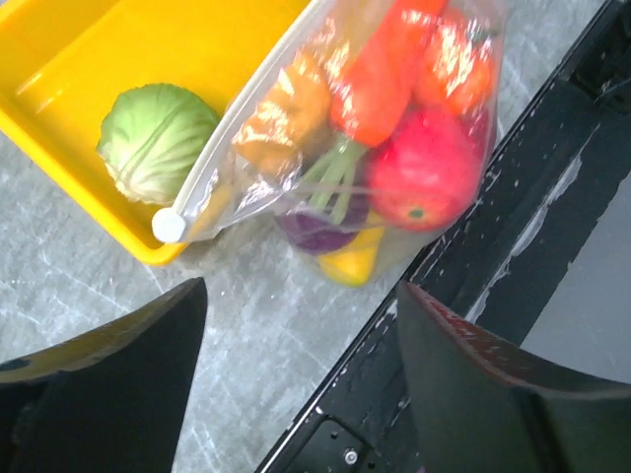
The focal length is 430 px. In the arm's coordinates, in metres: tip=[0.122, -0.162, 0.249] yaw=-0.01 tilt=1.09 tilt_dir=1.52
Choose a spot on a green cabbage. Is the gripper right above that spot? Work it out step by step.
Green cabbage: pixel (159, 123)
Going straight down, the gripper lands at: (289, 311)
Gap right in the image ≈ -0.100 m
Gap up in the image ≈ 0.131 m
Image right, in the arm's axes = (cos(yaw), sin(yaw)) = (cos(-0.01), sin(-0.01)) = (1.000, -0.010)
Image up, in the arm's axes = (-sin(yaw), cos(yaw)) = (0.010, 1.000)
Move = gap right × image right + gap up × image up = -0.100 × (1.000, -0.010) + 0.131 × (0.010, 1.000) = (-0.099, 0.132) m
Goal = tip + move = (0.122, -0.162) + (-0.099, 0.132) = (0.023, -0.030) m
Length of the move = √((-0.099)² + 0.132²) = 0.165 m
Lined up (within 0.02 m)? 0.165 ≥ 0.02, so no
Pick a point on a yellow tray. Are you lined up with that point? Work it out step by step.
Yellow tray: pixel (42, 64)
Going straight down, the gripper lands at: (289, 311)
Gap right in the image ≈ -0.238 m
Gap up in the image ≈ 0.225 m
Image right, in the arm's axes = (cos(yaw), sin(yaw)) = (cos(-0.01), sin(-0.01)) = (1.000, -0.010)
Image up, in the arm's axes = (-sin(yaw), cos(yaw)) = (0.010, 1.000)
Move = gap right × image right + gap up × image up = -0.238 × (1.000, -0.010) + 0.225 × (0.010, 1.000) = (-0.236, 0.227) m
Goal = tip + move = (0.122, -0.162) + (-0.236, 0.227) = (-0.114, 0.065) m
Length of the move = √((-0.236)² + 0.227²) = 0.327 m
Lined up (within 0.02 m)? 0.327 ≥ 0.02, so no
